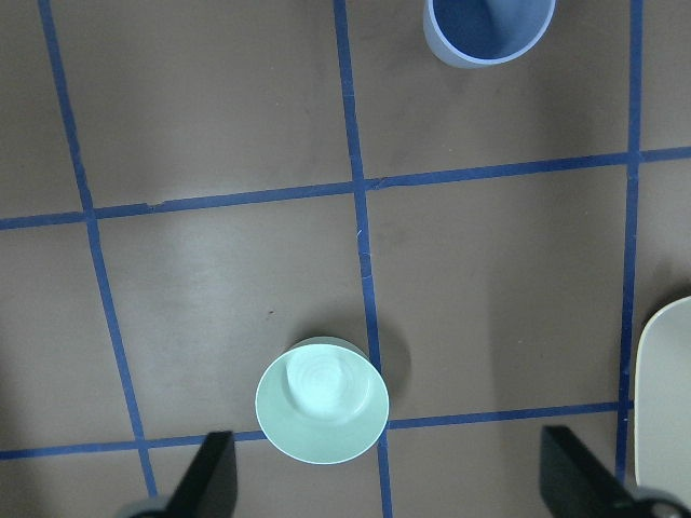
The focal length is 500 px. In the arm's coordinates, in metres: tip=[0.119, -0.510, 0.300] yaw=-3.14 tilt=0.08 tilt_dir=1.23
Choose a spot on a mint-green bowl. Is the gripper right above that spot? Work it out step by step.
Mint-green bowl: at (322, 403)
Spot straight below the gripper: (370, 261)
Offset right in the image ≈ -0.049 m
Offset up in the image ≈ -0.142 m
Image right, in the arm's axes = (cos(yaw), sin(yaw)) = (cos(-3.14), sin(-3.14)) = (-1.000, -0.002)
Image up, in the arm's axes = (-sin(yaw), cos(yaw)) = (0.002, -1.000)
Move = offset right × image right + offset up × image up = -0.049 × (-1.000, -0.002) + (-0.142) × (0.002, -1.000) = (0.049, 0.142) m
Target = tip + move = (0.119, -0.510) + (0.049, 0.142) = (0.168, -0.368) m
Distance to move = √(0.049² + 0.142²) = 0.150 m
Lined up (within 0.02 m)? 0.150 ≥ 0.02, so no
